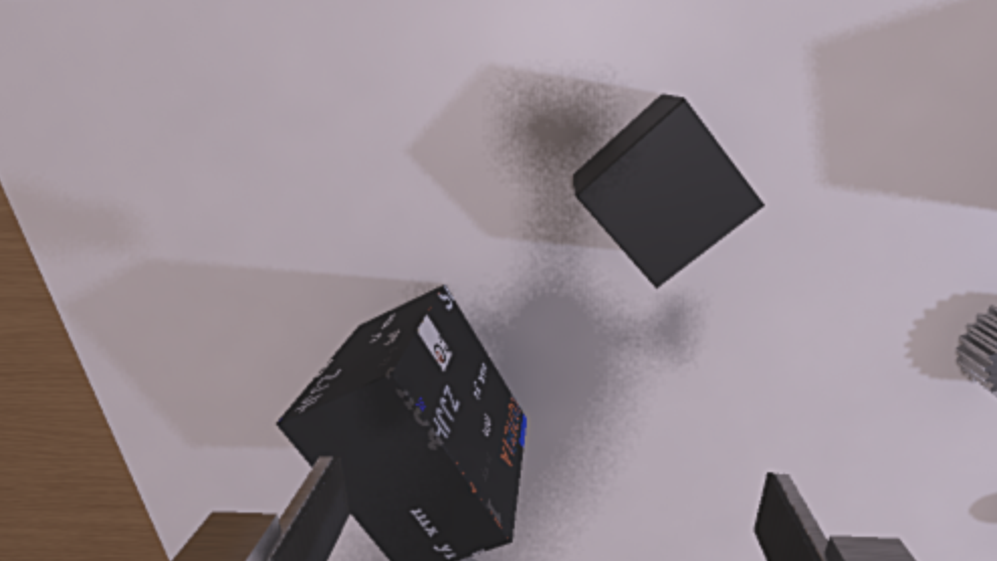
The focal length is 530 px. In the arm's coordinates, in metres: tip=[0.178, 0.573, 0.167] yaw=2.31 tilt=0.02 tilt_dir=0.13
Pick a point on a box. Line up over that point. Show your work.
Box: pixel (418, 434)
Where the gripper would land: (559, 276)
Gap right in the picture ≈ -0.055 m
Gap up in the picture ≈ -0.035 m
Picture right, in the arm's axes = (cos(yaw), sin(yaw)) = (cos(2.31), sin(2.31)) = (-0.674, 0.739)
Picture up, in the arm's axes = (-sin(yaw), cos(yaw)) = (-0.739, -0.674)
Move = gap right · picture right + gap up · picture up = -0.055 · (-0.674, 0.739) + (-0.035) · (-0.739, -0.674) = (0.063, -0.017) m
Target = tip + move = (0.178, 0.573) + (0.063, -0.017) = (0.241, 0.556) m
Distance to move = √(0.063² + (-0.017)²) = 0.065 m
Lined up already (within 0.02 m)? 0.065 ≥ 0.02, so no
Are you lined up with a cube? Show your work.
Cube: pixel (665, 188)
Where the gripper would land: (559, 276)
Gap right in the picture ≈ 0.041 m
Gap up in the picture ≈ 0.059 m
Picture right, in the arm's axes = (cos(yaw), sin(yaw)) = (cos(2.31), sin(2.31)) = (-0.674, 0.739)
Picture up, in the arm's axes = (-sin(yaw), cos(yaw)) = (-0.739, -0.674)
Move = gap right · picture right + gap up · picture up = 0.041 · (-0.674, 0.739) + 0.059 · (-0.739, -0.674) = (-0.071, -0.009) m
Target = tip + move = (0.178, 0.573) + (-0.071, -0.009) = (0.107, 0.564) m
Distance to move = √((-0.071)² + (-0.009)²) = 0.072 m
Lined up (within 0.02 m)? 0.072 ≥ 0.02, so no
